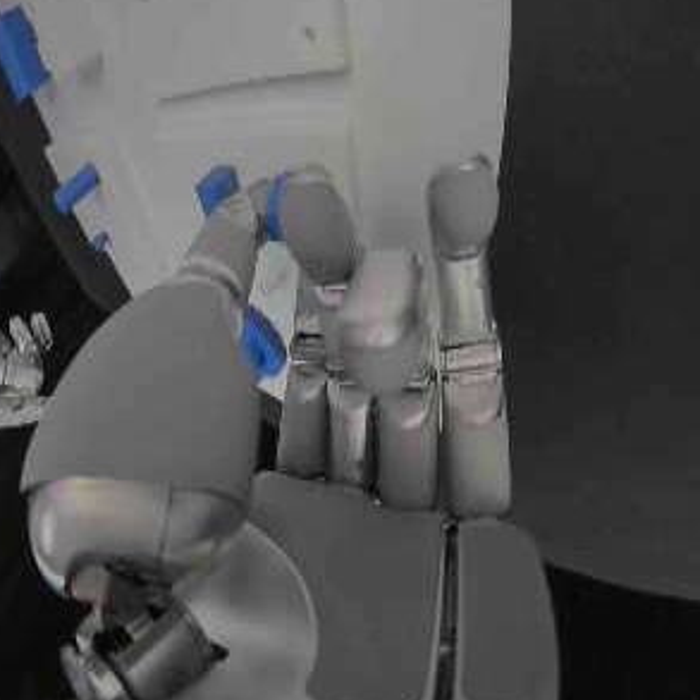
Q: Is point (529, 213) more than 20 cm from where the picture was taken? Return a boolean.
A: false
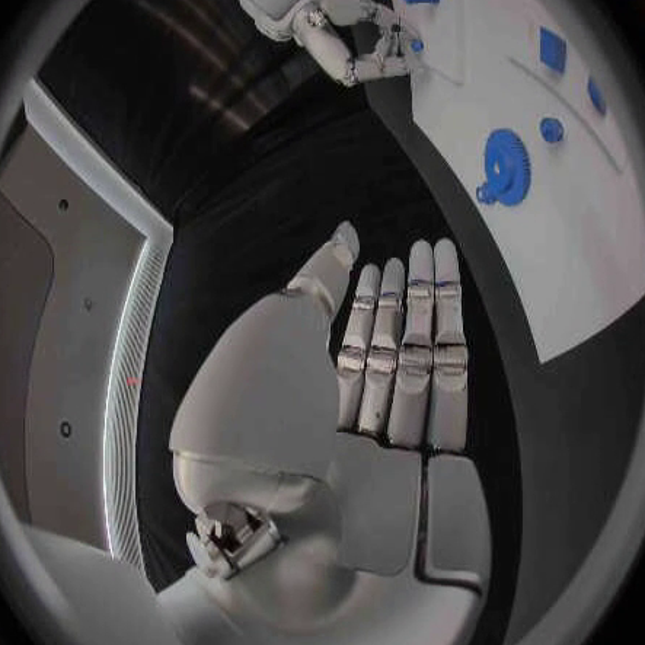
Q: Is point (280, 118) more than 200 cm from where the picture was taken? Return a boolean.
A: false
